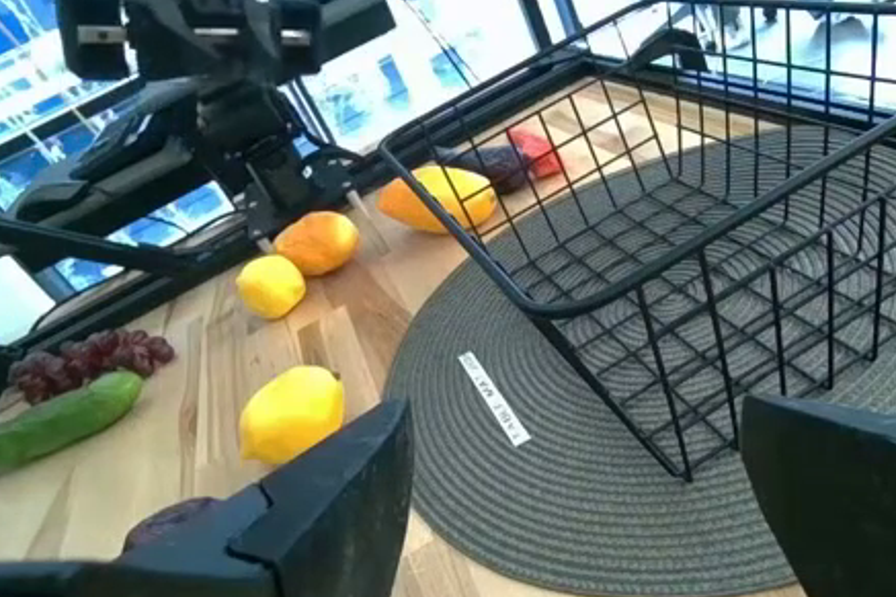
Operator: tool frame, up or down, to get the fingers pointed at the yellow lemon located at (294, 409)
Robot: down
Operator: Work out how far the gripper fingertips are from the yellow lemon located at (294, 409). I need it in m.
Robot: 0.31 meters
